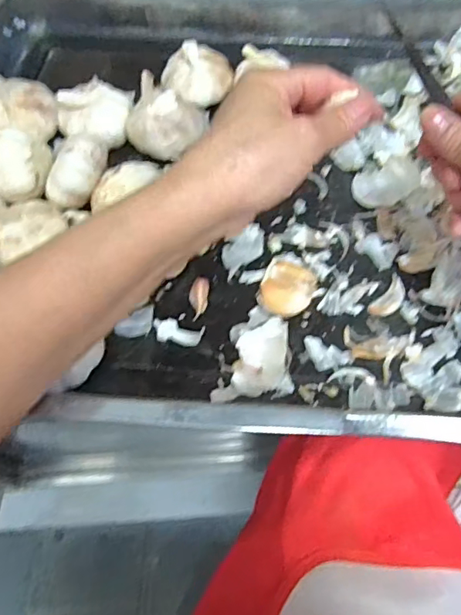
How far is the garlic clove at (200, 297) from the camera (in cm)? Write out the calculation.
Edge pixels: (201, 277), (197, 316)
Actual span ≈ 2.8 cm
Span in the image = √((201 − 197)² + (316 − 277)²) = 39 px
Focal length ≈ 500 px
Depth = focal length × actual span ÷ span in the image = 500 × 2.8 ÷ 39 = 35.9 cm
